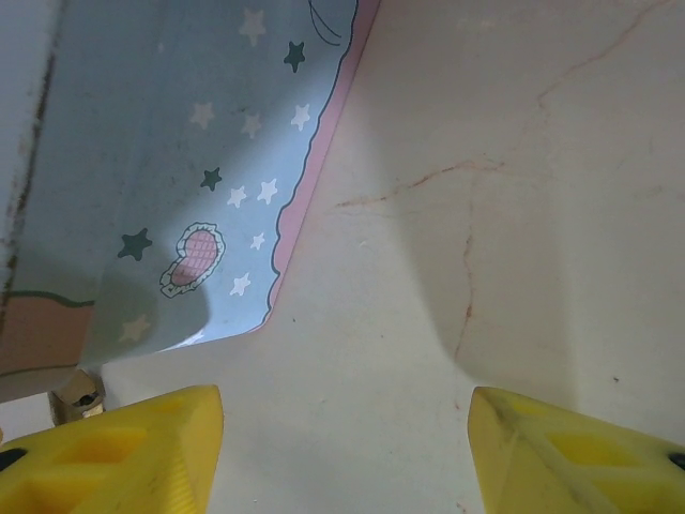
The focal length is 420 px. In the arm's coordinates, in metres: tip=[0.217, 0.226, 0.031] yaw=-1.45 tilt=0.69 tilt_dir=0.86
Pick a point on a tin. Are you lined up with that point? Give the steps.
Tin: at (160, 160)
Going straight down, the gripper lands at: (382, 385)
Error right in the picture ≈ -0.020 m
Error up in the picture ≈ 0.051 m
Picture right, in the arm's axes = (cos(yaw), sin(yaw)) = (cos(-1.45), sin(-1.45)) = (0.121, -0.993)
Picture up, in the arm's axes = (-sin(yaw), cos(yaw)) = (0.993, 0.121)
Move = error right × picture right + error up × picture up = -0.020 × (0.121, -0.993) + 0.051 × (0.993, 0.121) = (0.048, 0.026) m
New position = tip + move = (0.217, 0.226) + (0.048, 0.026) = (0.265, 0.252) m
Length of the move = √(0.048² + 0.026²) = 0.055 m
Lined up (within 0.02 m)? 0.055 ≥ 0.02, so no
